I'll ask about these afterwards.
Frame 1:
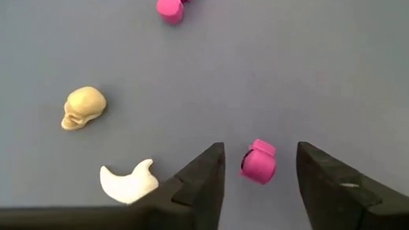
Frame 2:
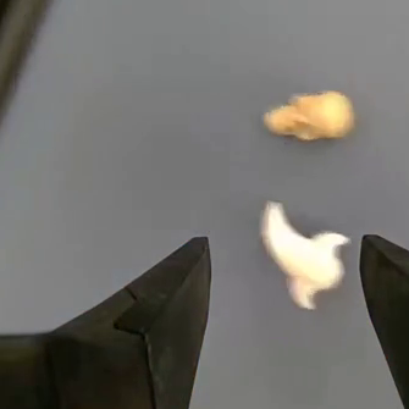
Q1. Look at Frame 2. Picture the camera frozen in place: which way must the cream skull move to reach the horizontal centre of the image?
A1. left

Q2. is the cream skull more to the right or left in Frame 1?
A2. left

